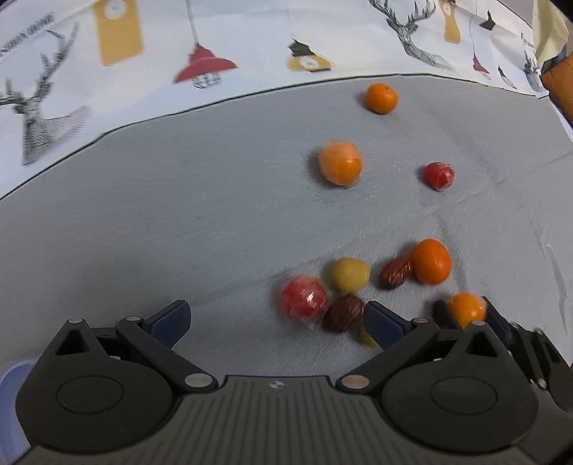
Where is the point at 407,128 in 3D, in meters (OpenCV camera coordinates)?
(0.151, -0.130, 0.266)

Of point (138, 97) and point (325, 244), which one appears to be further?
point (138, 97)

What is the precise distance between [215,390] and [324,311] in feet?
0.452

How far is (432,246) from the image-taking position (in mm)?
186

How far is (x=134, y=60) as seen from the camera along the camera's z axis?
248 mm

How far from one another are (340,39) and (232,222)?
0.335 meters

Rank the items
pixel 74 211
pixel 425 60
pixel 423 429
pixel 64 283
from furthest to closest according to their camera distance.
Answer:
1. pixel 425 60
2. pixel 74 211
3. pixel 64 283
4. pixel 423 429

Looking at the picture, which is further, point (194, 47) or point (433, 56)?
point (433, 56)

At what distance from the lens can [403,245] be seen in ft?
0.683

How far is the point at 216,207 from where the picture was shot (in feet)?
0.689

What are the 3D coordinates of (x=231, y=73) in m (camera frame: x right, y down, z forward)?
(-0.058, -0.205, 0.281)

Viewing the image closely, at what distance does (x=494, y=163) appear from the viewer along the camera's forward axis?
0.856 ft

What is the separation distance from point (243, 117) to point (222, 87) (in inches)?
2.50

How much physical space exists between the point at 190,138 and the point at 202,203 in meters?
0.077

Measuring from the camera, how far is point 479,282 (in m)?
0.194

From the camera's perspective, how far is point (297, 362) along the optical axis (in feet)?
0.551

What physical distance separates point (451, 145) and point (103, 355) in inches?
14.33

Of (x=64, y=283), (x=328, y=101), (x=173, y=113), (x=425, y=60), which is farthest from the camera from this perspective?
(x=425, y=60)

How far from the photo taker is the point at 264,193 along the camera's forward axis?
0.717 ft

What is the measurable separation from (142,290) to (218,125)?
0.173 m

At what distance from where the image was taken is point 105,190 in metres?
0.210

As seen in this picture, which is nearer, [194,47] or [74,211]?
[74,211]

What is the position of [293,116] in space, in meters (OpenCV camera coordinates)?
(0.015, -0.127, 0.257)
